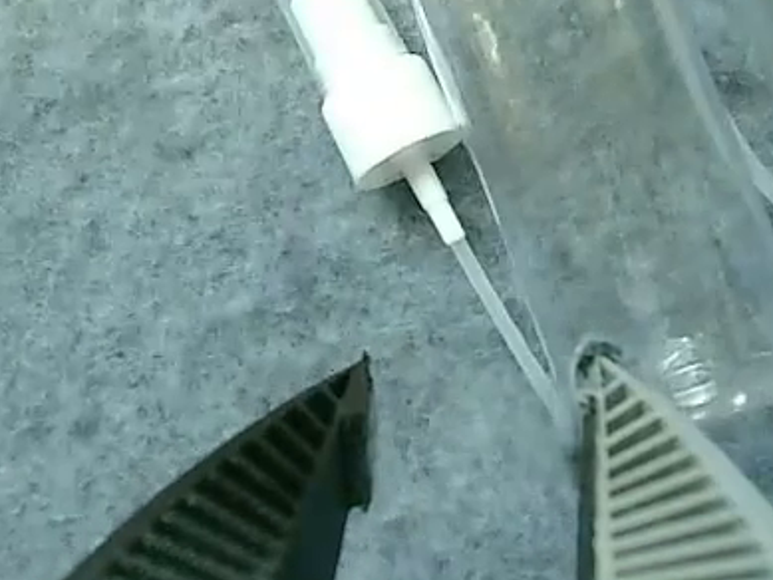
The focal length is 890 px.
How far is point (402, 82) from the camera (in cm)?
16.1
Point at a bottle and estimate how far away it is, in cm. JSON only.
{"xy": [638, 235], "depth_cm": 17.0}
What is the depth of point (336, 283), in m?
0.182
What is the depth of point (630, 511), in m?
0.098
